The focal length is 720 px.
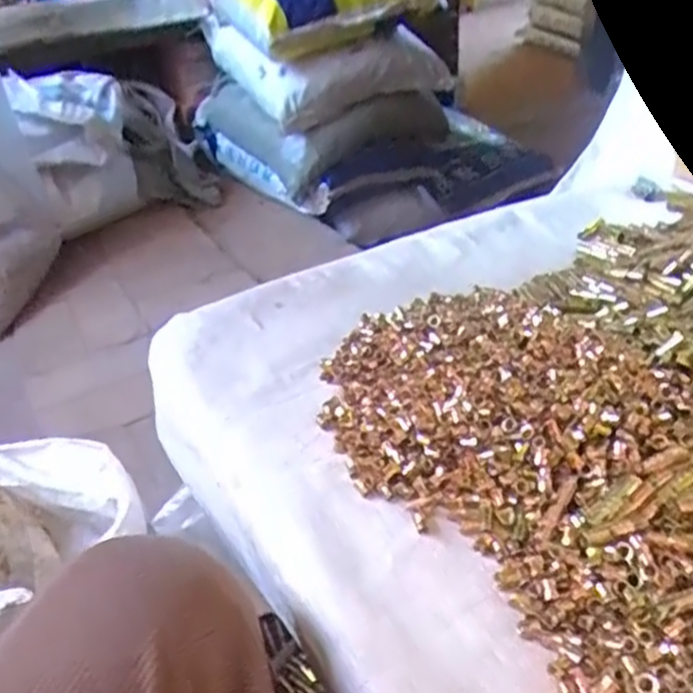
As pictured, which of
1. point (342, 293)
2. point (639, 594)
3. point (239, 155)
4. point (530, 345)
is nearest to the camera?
point (639, 594)

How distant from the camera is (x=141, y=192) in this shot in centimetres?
184.8

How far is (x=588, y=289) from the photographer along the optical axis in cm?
60.7

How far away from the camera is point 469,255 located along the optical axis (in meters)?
0.697

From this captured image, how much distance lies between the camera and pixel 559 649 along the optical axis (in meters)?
0.361

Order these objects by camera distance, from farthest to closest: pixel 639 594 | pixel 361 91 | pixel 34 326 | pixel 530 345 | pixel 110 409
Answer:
pixel 361 91
pixel 34 326
pixel 110 409
pixel 530 345
pixel 639 594

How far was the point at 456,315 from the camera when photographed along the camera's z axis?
0.567 metres

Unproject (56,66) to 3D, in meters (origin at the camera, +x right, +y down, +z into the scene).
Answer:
(-0.550, -0.531, 1.363)

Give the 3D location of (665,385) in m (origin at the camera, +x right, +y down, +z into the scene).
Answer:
(0.203, 0.025, 0.458)

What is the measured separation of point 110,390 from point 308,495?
0.880m

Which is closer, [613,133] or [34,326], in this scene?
[613,133]

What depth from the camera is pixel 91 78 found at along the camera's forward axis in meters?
1.482

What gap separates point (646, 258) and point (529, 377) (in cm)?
24.2

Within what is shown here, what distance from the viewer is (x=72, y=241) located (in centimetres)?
150.2

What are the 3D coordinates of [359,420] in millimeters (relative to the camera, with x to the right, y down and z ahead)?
(9, 51, 493)

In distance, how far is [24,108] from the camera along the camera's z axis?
142.1cm

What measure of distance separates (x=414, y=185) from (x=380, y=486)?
140.5 cm

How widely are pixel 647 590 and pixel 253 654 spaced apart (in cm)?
20.0

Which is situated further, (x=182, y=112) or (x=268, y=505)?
(x=182, y=112)

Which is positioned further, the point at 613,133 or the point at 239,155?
the point at 239,155

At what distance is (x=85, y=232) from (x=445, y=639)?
4.371 ft

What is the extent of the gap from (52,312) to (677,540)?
4.121 ft

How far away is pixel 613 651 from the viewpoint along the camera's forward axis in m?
0.351
